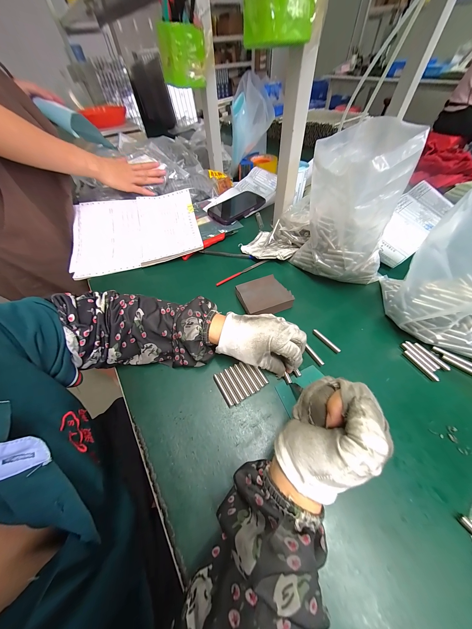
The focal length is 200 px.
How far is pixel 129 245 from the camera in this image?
1.568 feet

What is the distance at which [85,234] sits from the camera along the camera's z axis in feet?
1.63

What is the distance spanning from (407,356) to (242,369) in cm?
24.0

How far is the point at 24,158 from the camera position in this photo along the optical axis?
0.38 meters

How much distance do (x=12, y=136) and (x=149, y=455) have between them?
572 millimetres

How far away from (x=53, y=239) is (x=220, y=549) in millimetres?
627

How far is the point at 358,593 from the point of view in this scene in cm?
17.0

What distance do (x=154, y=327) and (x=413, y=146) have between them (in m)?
0.38

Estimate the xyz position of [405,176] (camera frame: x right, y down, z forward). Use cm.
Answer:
(20.8, -17.0, 24.8)

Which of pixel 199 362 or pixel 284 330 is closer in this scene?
pixel 284 330

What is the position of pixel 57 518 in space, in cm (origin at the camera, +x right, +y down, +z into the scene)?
(-13.4, 15.4, 15.2)

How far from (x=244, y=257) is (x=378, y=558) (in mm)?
451

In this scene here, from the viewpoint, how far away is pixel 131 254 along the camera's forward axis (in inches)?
18.02

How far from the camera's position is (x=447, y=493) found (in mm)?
206

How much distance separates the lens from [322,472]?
13.4cm

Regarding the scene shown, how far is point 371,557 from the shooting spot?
0.595ft

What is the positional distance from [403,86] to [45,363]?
33.23 inches

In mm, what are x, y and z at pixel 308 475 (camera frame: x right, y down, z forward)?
(51, 114, 142)

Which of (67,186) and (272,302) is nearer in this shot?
(272,302)

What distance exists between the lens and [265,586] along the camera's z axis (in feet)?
0.41

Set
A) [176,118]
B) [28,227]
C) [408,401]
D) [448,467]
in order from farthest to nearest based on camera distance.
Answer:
[176,118]
[28,227]
[408,401]
[448,467]

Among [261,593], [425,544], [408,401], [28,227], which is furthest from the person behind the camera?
[28,227]

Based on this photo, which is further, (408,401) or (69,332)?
(408,401)
